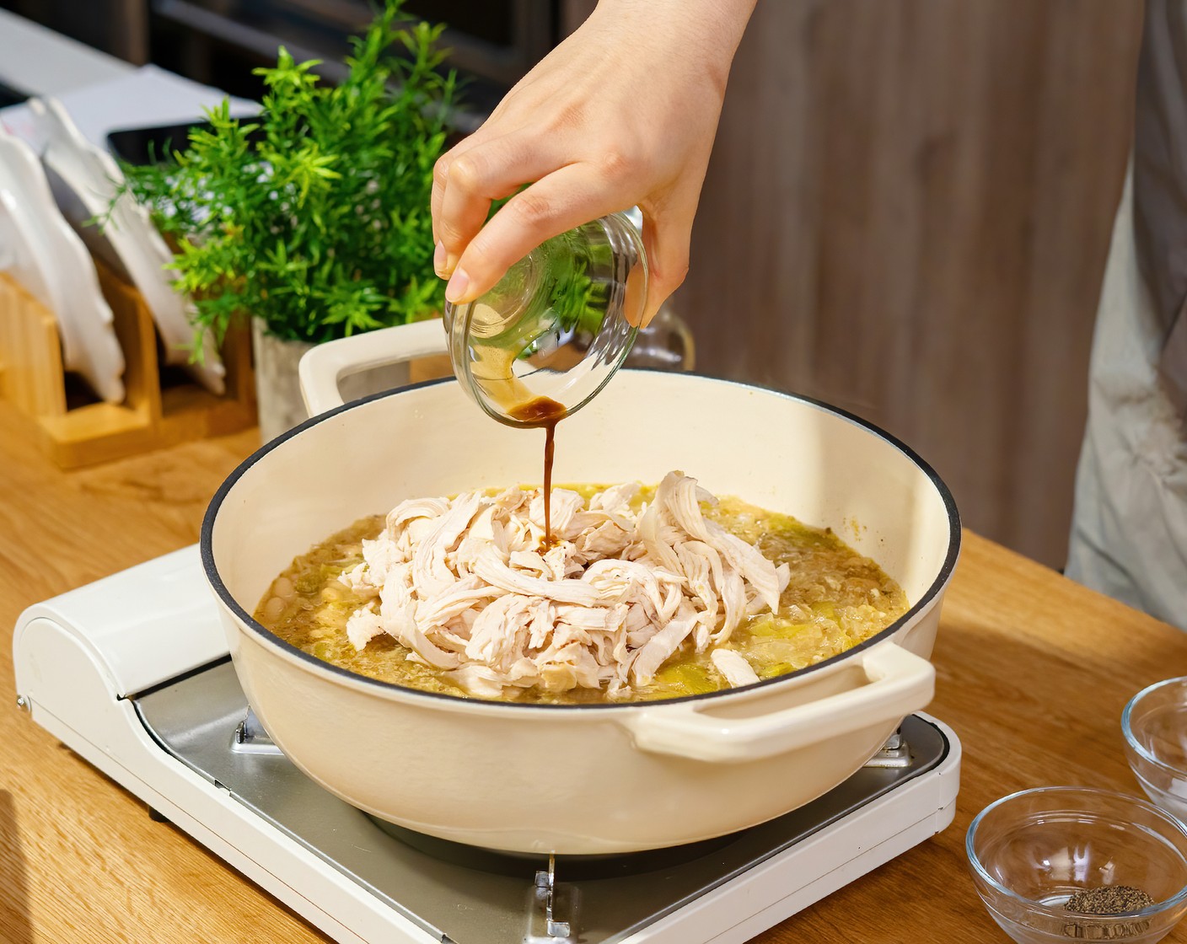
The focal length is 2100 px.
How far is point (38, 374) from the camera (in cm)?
114.6
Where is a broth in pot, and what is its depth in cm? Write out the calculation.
Position in the image: (582, 596)
Edge pixels: (259, 606), (899, 592)
Size in the image = √((899 − 259)² + (606 − 592)²) = 640 px
Physical size ≈ 24.6 cm
Depth = focal length × physical size ÷ size in the image = 2100 × 24.6 ÷ 640 = 80.7 cm
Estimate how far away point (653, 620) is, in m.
0.788
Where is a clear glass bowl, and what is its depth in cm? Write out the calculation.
Position in the image: (553, 322)
Edge pixels: (470, 395), (641, 241)
Size in the image = √((641 − 470)² + (395 − 241)²) = 230 px
Physical size ≈ 8.9 cm
Depth = focal length × physical size ÷ size in the image = 2100 × 8.9 ÷ 230 = 81.3 cm
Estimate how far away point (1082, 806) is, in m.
0.804
